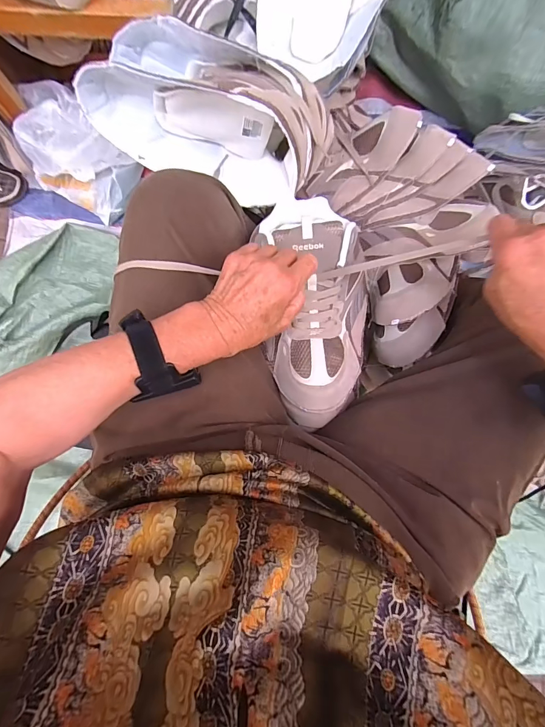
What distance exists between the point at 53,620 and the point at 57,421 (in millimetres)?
130

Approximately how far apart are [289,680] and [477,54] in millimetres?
939

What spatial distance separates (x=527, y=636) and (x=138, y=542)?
0.831 metres

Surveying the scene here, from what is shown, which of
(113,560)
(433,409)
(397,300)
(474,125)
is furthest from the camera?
(474,125)

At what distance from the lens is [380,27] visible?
0.746m

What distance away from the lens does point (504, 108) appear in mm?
705

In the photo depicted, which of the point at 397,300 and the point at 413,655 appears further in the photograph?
the point at 397,300

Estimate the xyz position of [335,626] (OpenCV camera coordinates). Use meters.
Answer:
(0.036, 0.150, 0.211)

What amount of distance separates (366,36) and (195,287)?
0.461 m

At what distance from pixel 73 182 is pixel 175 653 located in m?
0.875

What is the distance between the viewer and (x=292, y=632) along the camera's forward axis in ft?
0.679

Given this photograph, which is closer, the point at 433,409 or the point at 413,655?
the point at 413,655

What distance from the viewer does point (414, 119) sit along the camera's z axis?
0.448 metres

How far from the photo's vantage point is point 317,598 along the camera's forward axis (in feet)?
0.702

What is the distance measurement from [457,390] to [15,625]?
39.0 cm

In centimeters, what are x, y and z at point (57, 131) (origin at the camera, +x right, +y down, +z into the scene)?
(-39.3, -42.6, 67.7)

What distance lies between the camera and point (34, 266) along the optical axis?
2.562 feet

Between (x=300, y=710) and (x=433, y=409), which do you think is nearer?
(x=300, y=710)

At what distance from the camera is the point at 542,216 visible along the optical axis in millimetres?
626

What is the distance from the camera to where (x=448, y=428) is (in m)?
0.383

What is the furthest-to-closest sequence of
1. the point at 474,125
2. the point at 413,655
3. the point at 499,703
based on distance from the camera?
the point at 474,125 > the point at 413,655 > the point at 499,703

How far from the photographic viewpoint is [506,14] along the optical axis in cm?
62.5

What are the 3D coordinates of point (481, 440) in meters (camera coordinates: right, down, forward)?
(0.208, 0.077, 0.368)
